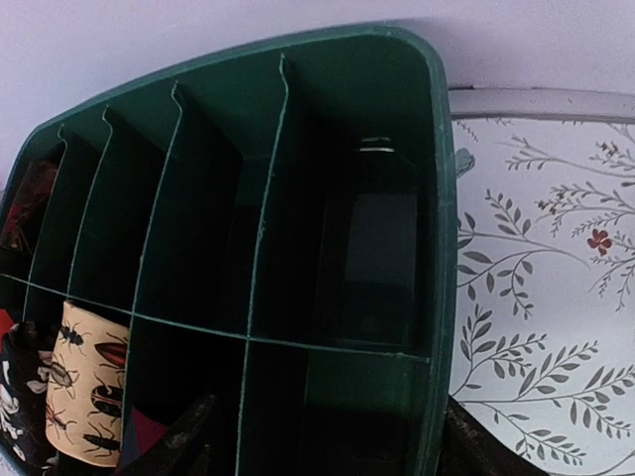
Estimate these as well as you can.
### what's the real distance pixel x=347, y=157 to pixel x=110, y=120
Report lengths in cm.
14.3cm

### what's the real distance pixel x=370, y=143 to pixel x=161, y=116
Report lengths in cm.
12.0cm

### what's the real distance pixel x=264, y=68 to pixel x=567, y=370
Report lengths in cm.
20.2cm

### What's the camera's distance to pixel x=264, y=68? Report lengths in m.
0.136m

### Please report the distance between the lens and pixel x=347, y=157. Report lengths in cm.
18.8cm

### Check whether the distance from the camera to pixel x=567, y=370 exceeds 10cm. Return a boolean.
True

